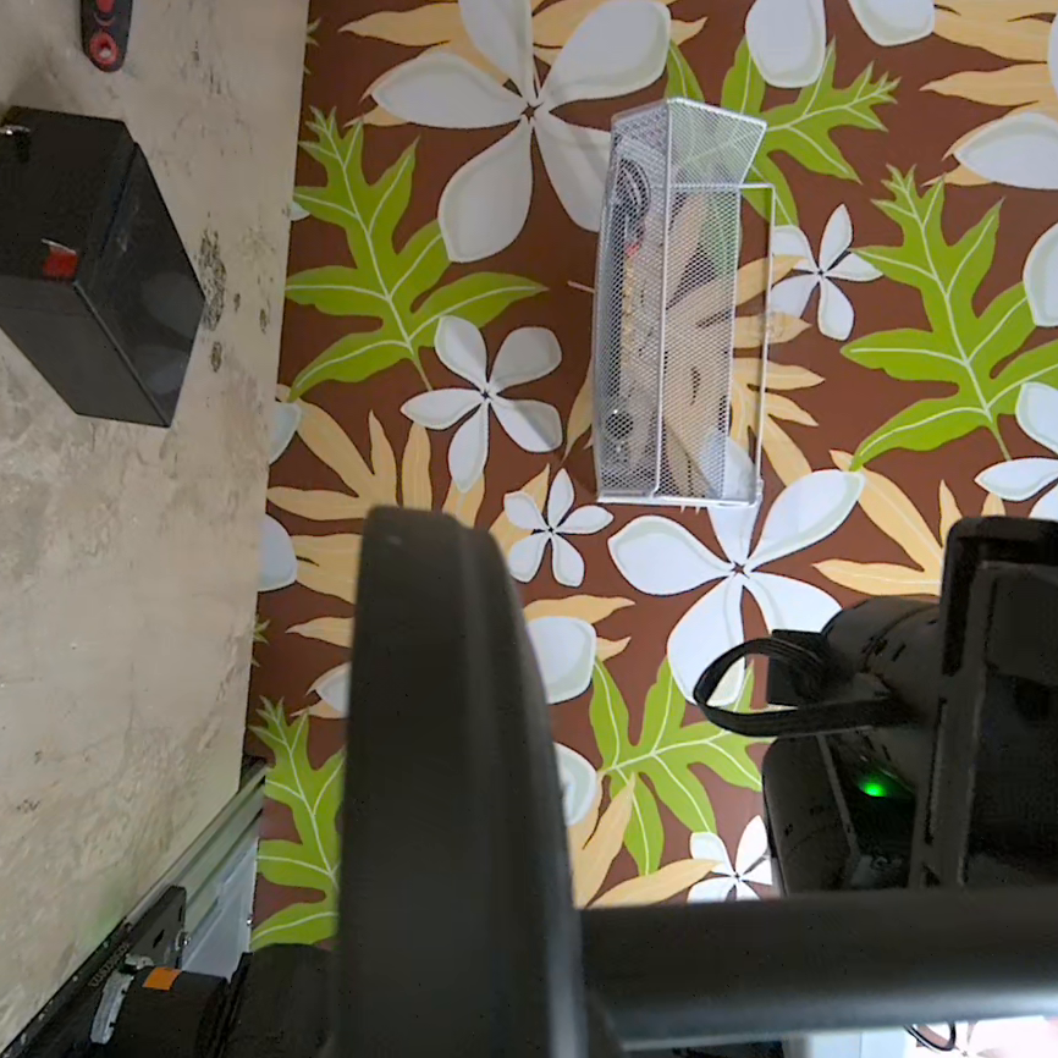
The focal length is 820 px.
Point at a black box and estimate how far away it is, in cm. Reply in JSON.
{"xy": [70, 260], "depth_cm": 28.6}
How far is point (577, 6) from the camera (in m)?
0.717
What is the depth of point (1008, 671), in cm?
17.2
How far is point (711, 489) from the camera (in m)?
0.729
